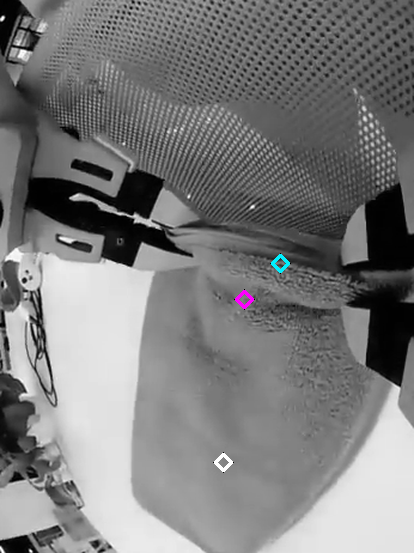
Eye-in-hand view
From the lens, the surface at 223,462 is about one hundred sixty millimetres away.
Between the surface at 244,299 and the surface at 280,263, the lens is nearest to the surface at 280,263.
